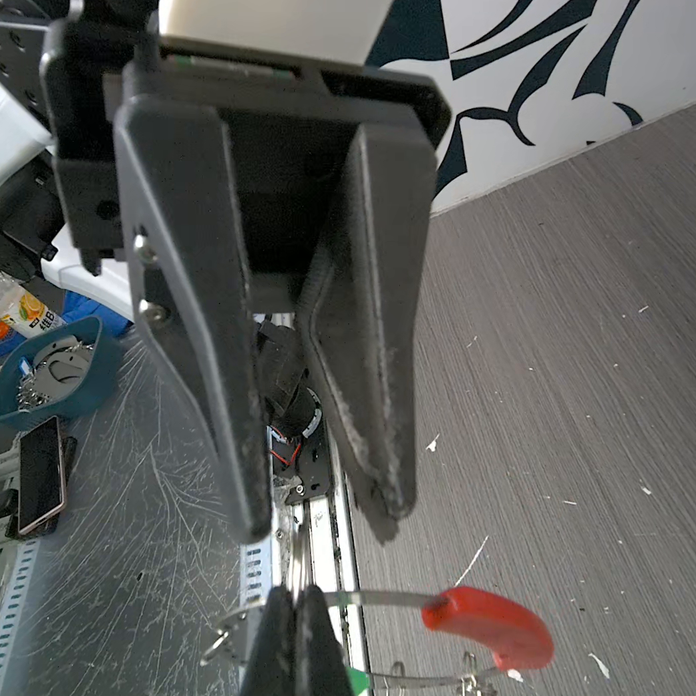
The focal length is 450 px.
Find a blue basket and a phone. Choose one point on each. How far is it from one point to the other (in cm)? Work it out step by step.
Blue basket: at (1, 412), depth ≈ 78.5 cm
Phone: at (41, 482), depth ≈ 66.9 cm
Gap across the image ≈ 15.9 cm
Depth gap = 78.5 − 66.9 = 11.6 cm
Total distance = √(gap across the image² + depth gap²) = √(15.9² + 11.6²) = 19.7 cm
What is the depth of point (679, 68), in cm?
58.6
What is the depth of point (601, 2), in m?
0.53
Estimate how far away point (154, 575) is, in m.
0.53
